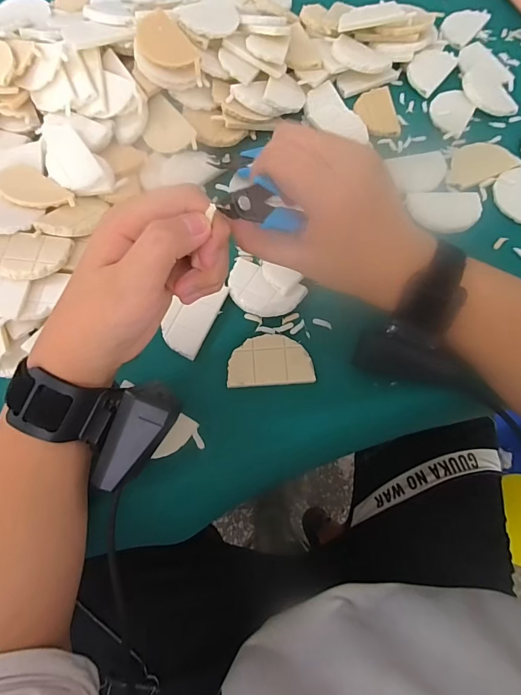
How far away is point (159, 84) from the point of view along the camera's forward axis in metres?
0.374

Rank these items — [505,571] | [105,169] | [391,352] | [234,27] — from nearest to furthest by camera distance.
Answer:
[391,352], [105,169], [234,27], [505,571]

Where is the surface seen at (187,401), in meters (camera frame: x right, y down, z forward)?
(-0.057, 0.043, 0.300)

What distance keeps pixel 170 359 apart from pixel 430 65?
17.13 inches

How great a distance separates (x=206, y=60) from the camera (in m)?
0.381

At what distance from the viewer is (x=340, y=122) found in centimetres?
39.3

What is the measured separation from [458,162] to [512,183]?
5.5 centimetres

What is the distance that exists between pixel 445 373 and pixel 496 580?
0.362m

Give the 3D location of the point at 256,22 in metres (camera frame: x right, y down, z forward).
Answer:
(-0.004, -0.344, 0.403)

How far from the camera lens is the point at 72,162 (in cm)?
35.2

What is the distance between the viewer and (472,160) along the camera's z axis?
1.247ft

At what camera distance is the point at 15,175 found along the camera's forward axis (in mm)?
349

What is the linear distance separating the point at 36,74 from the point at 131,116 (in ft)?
0.312

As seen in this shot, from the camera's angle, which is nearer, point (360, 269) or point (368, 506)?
point (360, 269)

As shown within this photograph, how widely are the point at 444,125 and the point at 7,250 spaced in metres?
0.435

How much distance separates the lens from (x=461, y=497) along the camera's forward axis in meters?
0.521

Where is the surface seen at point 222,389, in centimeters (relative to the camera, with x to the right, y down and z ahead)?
(-3.0, 3.4, 30.5)

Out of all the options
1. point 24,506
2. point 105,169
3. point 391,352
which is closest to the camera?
point 24,506

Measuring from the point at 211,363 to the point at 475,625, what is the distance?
255mm

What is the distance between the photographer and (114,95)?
37.2 cm

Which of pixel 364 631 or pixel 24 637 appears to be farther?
pixel 364 631

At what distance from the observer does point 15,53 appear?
14.21 inches

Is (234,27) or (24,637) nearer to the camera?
(24,637)
